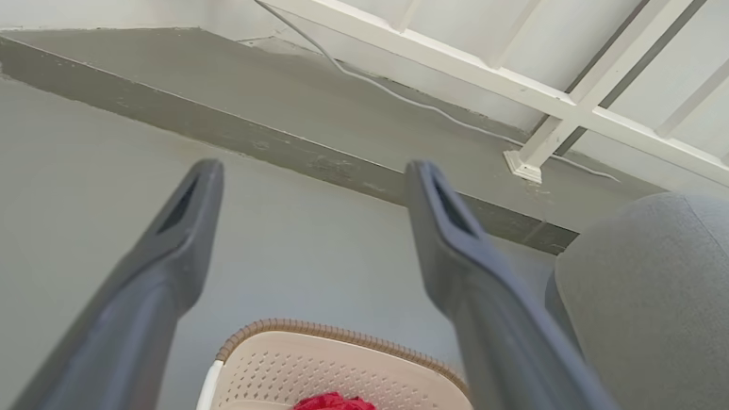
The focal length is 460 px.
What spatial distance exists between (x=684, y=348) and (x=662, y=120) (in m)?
0.687

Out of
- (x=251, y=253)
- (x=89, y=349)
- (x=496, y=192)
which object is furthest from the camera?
(x=496, y=192)

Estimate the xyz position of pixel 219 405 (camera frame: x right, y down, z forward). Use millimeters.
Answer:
(-153, 211, 492)

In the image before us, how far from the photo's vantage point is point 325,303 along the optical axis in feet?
2.182

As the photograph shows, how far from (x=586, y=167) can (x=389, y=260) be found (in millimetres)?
649

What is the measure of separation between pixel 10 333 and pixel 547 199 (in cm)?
92.5

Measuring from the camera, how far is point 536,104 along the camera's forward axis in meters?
0.890

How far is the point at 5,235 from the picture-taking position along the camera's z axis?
50.3 cm

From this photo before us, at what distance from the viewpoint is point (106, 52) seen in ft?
2.236

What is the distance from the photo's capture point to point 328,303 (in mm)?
667

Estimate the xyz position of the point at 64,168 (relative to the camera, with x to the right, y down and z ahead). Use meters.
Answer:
(-0.424, -0.049, 0.598)

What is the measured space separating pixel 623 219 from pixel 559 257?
0.119 m

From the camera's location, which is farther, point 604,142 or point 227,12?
point 604,142

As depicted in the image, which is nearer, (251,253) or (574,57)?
(251,253)

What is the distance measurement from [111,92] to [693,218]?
829 millimetres

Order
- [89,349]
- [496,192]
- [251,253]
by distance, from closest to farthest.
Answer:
[89,349] → [251,253] → [496,192]

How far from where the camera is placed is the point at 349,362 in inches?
20.13

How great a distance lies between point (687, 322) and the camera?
1.854 feet

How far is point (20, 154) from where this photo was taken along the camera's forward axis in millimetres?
576

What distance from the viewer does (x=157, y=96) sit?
27.07 inches

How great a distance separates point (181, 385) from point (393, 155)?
0.520 metres

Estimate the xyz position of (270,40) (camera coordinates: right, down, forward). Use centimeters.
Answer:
(-20.1, -35.6, 94.6)

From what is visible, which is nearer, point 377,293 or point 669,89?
point 377,293
